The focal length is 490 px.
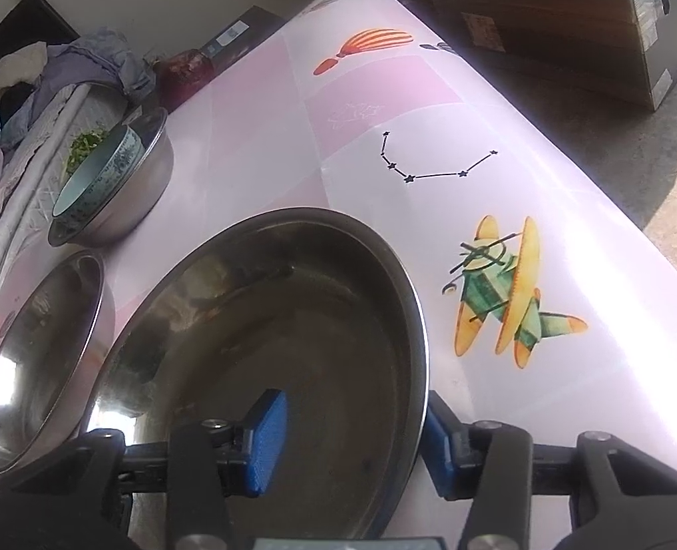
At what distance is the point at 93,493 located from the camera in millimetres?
67

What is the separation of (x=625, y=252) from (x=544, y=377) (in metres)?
0.066

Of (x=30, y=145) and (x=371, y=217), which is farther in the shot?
(x=30, y=145)

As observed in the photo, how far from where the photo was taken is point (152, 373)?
21.5cm

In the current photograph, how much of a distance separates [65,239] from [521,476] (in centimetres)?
43.0

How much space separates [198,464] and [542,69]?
1086 millimetres

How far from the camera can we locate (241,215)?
0.329 meters

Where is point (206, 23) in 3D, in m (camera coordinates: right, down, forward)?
(-0.521, -0.992, 1.744)

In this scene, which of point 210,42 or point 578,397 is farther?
point 210,42

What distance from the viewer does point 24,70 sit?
1.483 m

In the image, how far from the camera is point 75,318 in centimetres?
38.3

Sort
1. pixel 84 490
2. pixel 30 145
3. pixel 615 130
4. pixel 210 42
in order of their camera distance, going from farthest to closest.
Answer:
pixel 30 145, pixel 210 42, pixel 615 130, pixel 84 490

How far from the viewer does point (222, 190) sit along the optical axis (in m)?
0.366

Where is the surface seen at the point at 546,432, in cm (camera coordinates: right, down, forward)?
(6.7, 5.0, 14.4)

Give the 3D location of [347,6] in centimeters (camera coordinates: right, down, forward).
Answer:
(1.0, -30.2, 50.4)

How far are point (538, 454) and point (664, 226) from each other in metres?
0.745

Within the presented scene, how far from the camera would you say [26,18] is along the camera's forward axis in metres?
1.477

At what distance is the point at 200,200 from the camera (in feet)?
1.246

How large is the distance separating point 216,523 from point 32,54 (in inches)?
80.69

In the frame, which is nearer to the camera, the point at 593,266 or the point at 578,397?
the point at 578,397

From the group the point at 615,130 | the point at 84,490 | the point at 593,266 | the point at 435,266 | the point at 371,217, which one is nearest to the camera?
the point at 84,490

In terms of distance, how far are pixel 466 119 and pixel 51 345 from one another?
38.2 centimetres

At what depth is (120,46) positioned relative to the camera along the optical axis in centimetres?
149.2
